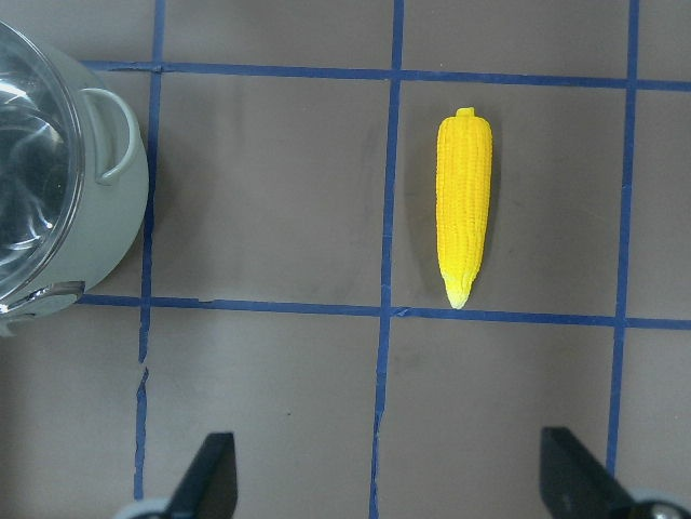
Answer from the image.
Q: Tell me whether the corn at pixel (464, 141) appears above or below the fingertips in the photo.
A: In the photo, the corn at pixel (464, 141) is above the fingertips.
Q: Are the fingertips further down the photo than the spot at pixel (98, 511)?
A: No.
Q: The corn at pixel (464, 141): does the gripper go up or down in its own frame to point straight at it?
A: Go up.
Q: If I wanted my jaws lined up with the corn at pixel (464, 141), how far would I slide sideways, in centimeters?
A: From here, 9.3 cm to the right.
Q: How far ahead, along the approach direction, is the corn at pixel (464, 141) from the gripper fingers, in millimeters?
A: Around 318 mm to go.
